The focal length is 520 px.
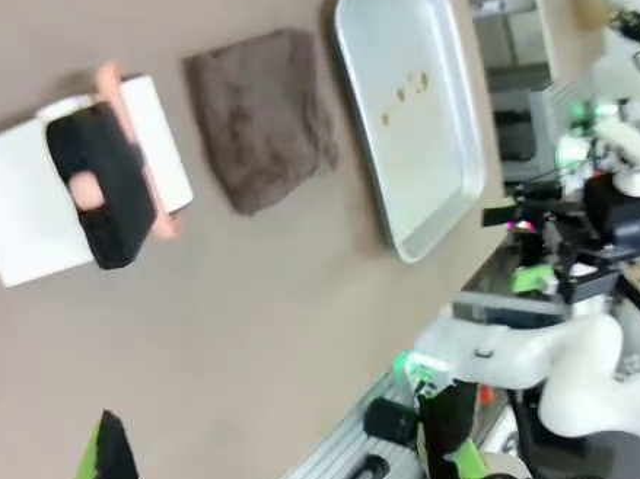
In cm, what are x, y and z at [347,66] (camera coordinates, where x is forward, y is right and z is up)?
(57.6, 3.3, 19.7)

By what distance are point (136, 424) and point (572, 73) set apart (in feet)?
6.645

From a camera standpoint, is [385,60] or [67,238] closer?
[67,238]

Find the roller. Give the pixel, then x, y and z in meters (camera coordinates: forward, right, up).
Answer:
(107, 184), at (0.247, -0.106, 0.029)

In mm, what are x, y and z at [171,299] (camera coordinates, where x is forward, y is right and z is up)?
(446, -130, -52)

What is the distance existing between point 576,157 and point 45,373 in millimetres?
1906

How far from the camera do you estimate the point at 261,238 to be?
0.524 metres

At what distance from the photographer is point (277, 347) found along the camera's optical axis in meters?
0.547

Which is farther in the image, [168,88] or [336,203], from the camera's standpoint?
[336,203]

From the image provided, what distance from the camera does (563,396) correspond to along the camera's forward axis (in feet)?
2.537

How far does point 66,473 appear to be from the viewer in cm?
36.7

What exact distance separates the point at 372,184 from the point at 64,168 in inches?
18.58

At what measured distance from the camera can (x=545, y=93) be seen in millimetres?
1757

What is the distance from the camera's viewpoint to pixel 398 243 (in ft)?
2.199

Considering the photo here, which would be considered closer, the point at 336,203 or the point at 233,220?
the point at 233,220

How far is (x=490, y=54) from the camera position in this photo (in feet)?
10.564

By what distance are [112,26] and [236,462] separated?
438 mm

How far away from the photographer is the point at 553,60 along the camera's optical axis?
1670mm
